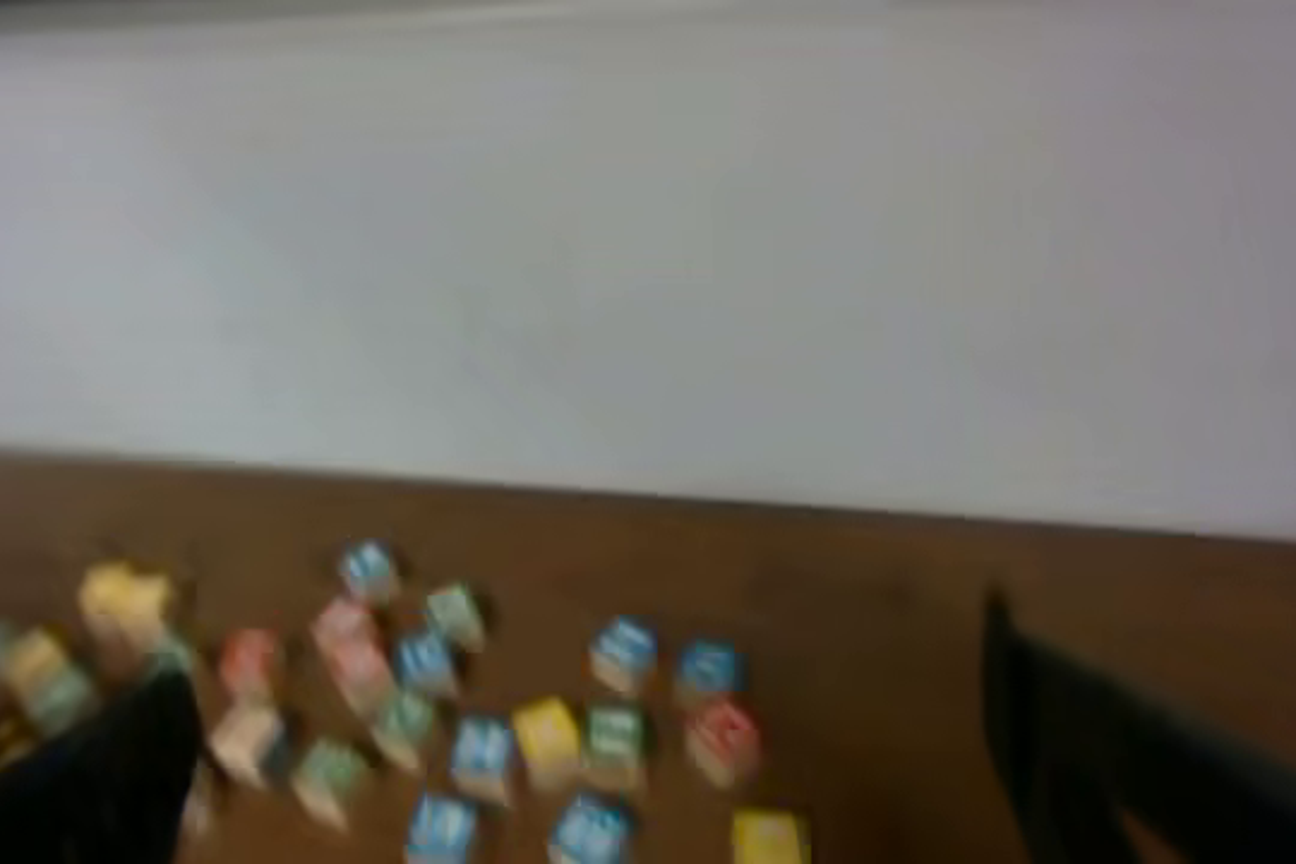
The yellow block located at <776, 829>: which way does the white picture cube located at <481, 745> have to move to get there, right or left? right
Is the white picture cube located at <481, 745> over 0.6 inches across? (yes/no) Yes
